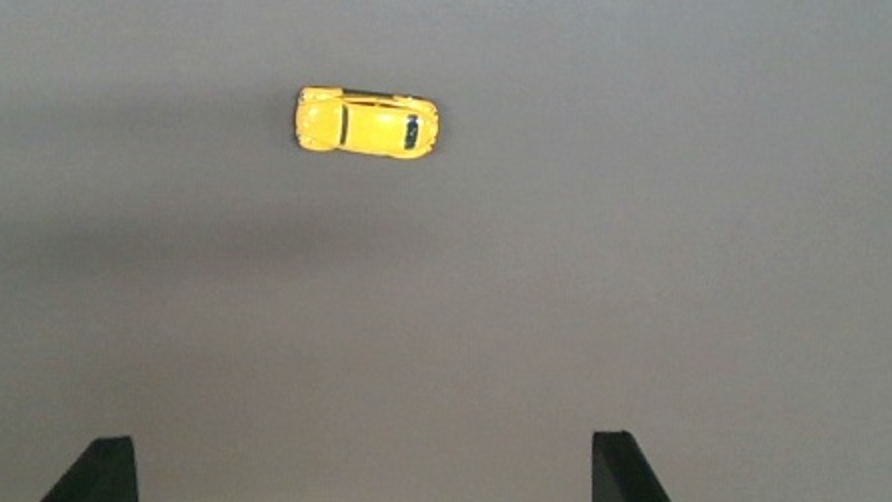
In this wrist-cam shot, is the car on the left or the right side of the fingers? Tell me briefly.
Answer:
My answer: left.
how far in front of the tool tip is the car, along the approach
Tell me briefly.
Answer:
Around 41.6 centimetres to go.
